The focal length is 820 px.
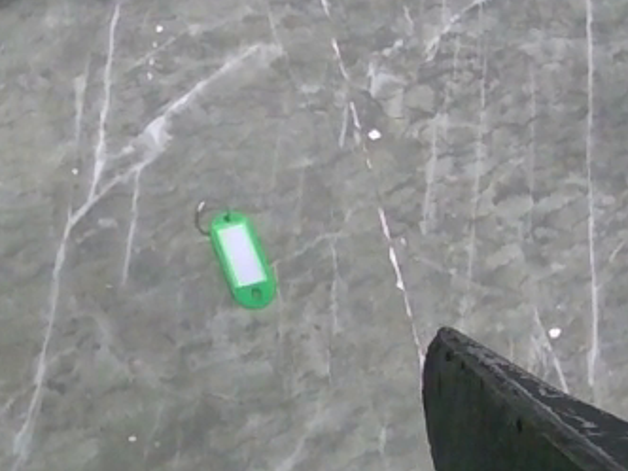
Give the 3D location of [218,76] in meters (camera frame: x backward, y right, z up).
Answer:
(-0.425, -0.051, 0.083)

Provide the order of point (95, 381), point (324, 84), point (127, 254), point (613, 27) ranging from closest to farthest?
point (95, 381), point (127, 254), point (324, 84), point (613, 27)

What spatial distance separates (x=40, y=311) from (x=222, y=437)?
0.320 feet

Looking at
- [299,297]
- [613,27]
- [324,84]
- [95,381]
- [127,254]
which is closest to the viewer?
[95,381]

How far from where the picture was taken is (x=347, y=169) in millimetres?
436

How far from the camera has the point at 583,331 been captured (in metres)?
0.460

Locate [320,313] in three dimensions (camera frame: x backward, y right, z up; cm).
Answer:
(-40.0, 0.2, -3.8)

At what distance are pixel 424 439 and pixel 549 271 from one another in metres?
0.128

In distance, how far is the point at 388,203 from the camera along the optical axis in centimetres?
44.0

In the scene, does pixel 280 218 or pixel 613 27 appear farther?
pixel 613 27

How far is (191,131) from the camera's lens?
40.7 cm

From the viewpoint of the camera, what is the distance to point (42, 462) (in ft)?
1.065

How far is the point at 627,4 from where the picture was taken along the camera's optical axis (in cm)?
57.5

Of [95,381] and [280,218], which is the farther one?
[280,218]

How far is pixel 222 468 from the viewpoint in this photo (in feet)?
1.162

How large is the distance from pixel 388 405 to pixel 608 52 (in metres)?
0.293

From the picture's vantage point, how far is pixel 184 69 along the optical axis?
41.8 cm

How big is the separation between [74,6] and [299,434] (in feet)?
0.785

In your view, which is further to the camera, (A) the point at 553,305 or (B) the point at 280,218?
(A) the point at 553,305

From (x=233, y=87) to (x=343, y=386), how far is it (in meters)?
0.163

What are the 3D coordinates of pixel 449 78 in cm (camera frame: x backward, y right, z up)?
(-48.8, 7.7, 9.1)

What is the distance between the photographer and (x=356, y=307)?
409 millimetres

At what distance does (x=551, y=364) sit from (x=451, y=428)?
329mm
